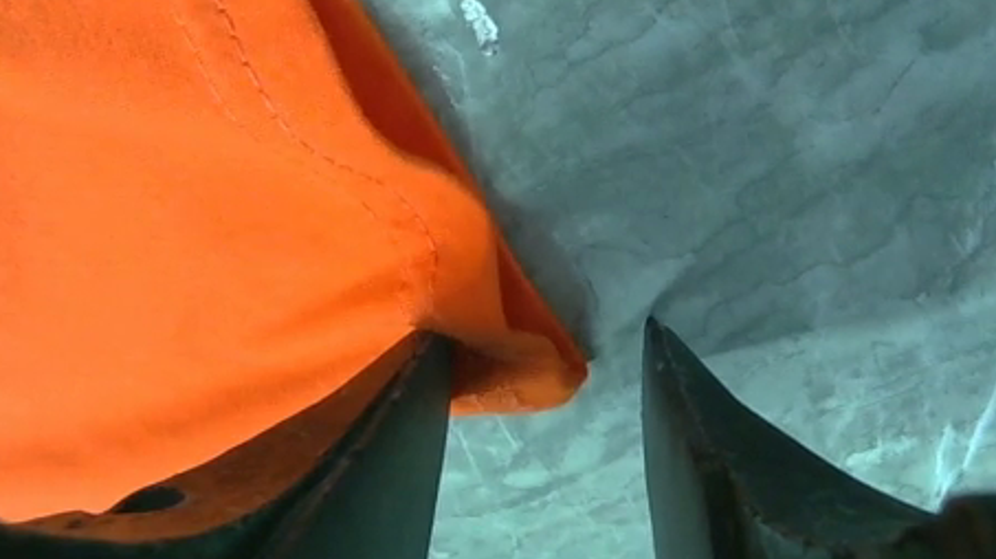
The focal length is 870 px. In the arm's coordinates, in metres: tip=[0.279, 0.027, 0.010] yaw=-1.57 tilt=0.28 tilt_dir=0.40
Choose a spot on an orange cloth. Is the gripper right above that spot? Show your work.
Orange cloth: pixel (163, 194)
Where the gripper would land: (542, 347)
Gap right in the picture ~ -0.062 m
Gap up in the picture ~ 0.026 m
Picture right, in the arm's axes = (cos(yaw), sin(yaw)) = (cos(-1.57), sin(-1.57)) = (0.001, -1.000)
Picture up, in the arm's axes = (-sin(yaw), cos(yaw)) = (1.000, 0.001)
Move = gap right * picture right + gap up * picture up = -0.062 * (0.001, -1.000) + 0.026 * (1.000, 0.001) = (0.026, 0.062) m
New position = tip + move = (0.279, 0.027) + (0.026, 0.062) = (0.305, 0.089) m
Distance to move = sqrt(0.026**2 + 0.062**2) = 0.067 m
Lined up (within 0.02 m)? 0.067 >= 0.02, so no
